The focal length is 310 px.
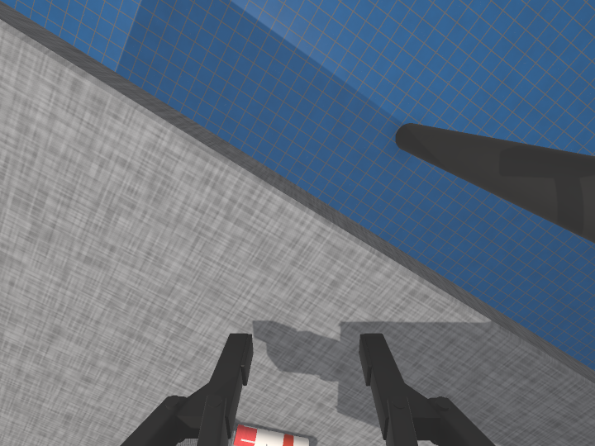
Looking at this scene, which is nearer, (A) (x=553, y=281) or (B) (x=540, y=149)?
(B) (x=540, y=149)

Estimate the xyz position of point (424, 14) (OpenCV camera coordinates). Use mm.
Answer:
(371, -610, 893)

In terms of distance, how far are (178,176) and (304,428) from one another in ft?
0.537

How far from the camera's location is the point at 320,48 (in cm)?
93.4

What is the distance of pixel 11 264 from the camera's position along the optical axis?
150mm

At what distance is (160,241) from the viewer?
0.142 metres

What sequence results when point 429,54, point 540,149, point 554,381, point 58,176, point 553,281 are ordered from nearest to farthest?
point 58,176 < point 554,381 < point 540,149 < point 429,54 < point 553,281

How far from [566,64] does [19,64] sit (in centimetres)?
129.9

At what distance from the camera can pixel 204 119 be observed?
1020 mm

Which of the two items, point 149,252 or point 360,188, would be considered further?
point 360,188

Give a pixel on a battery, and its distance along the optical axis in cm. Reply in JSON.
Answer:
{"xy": [265, 438], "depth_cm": 17.9}

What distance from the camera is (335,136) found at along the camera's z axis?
40.41 inches

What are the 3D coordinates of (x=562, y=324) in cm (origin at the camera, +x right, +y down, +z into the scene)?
(109.9, 42.0, 126.8)

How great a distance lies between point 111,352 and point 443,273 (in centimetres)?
124.1

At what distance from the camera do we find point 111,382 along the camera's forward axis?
0.176 meters

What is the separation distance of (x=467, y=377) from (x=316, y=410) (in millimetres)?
86

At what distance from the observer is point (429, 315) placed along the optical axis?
153mm

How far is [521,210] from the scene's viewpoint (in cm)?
109.7
